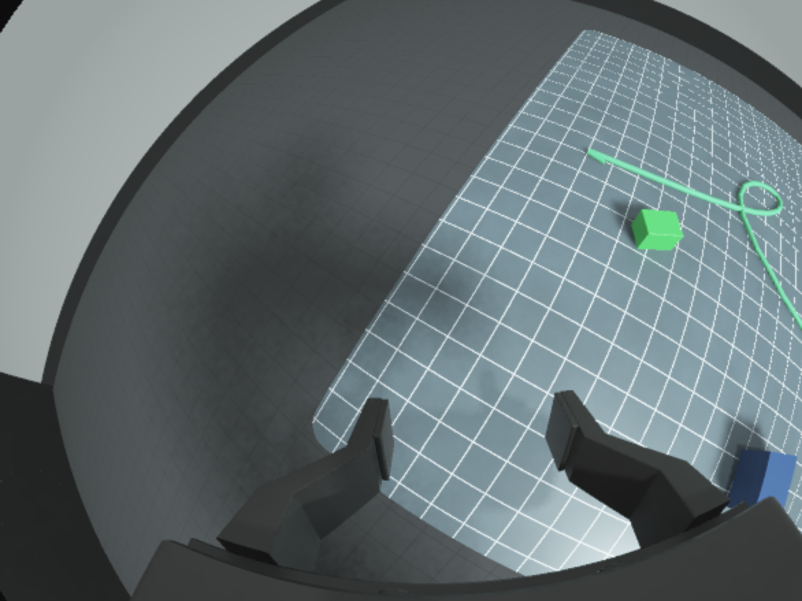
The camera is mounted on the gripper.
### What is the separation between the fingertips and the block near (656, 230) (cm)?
around 16.2 cm

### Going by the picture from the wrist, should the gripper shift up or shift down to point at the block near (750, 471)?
down

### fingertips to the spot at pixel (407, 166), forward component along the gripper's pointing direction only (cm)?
around 17.7 cm

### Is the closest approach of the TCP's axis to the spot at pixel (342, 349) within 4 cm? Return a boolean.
false

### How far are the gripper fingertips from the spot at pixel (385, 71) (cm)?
around 35.7 cm

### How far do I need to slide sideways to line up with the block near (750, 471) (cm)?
right by 18.0 cm

